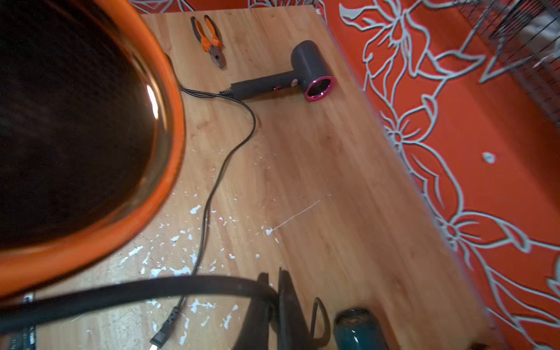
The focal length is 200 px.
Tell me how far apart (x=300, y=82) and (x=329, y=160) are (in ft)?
0.596

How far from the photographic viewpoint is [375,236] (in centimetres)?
40.6

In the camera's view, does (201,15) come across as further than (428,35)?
Yes

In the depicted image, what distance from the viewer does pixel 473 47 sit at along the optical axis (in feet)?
1.113

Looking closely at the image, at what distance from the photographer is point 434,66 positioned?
398mm

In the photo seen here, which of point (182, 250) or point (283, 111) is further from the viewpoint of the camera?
point (283, 111)

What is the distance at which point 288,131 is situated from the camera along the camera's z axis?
45.0 centimetres

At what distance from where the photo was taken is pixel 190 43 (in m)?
0.482

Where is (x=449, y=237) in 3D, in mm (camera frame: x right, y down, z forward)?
(408, 144, 454)

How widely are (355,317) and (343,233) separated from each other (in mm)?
131

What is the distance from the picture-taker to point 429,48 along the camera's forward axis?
39.8cm

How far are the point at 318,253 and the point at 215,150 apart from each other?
0.908 feet

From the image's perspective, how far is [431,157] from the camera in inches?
17.62

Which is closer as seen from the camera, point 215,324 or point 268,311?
point 268,311

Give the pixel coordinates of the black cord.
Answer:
[136, 289]

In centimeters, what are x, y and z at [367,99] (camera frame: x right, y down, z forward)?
(25.6, -18.2, 53.9)

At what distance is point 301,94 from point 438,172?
35.9cm

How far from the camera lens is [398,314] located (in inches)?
14.28
